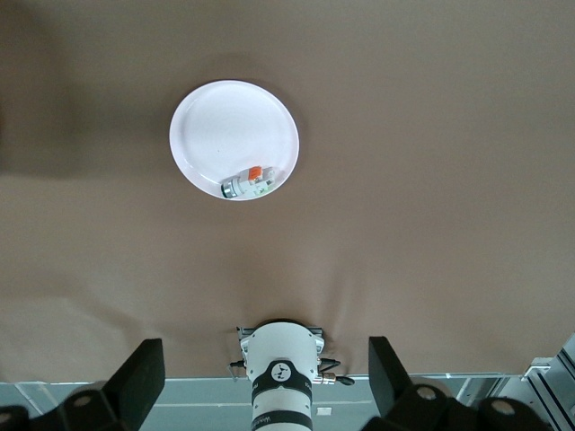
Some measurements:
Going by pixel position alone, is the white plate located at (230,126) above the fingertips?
Yep.
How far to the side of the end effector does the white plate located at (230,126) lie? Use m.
From here, 0.070 metres to the left.
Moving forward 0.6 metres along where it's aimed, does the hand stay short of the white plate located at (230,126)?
Nope
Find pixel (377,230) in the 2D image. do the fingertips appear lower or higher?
In the 2D image, the fingertips appear lower than pixel (377,230).
